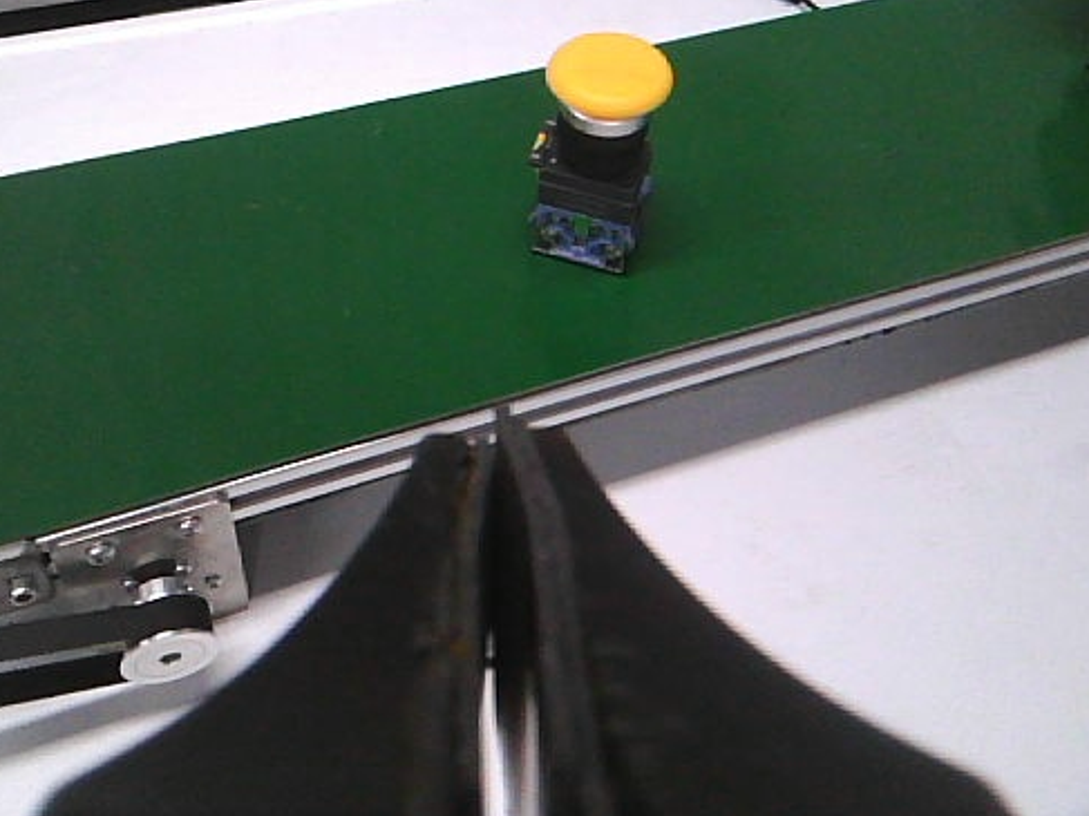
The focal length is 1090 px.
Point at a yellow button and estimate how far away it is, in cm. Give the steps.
Position in the image: (607, 77)
Edges: (546, 77), (671, 77)
Span in pixels = 671 - 546 = 125 px
Physical span ≈ 3.5 cm
Distance = focal length * physical span / span in pixels = 1090 * 3.5 / 125 = 30.5 cm
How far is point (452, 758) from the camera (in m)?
0.07
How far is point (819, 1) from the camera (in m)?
0.61
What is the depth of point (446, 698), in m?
0.07
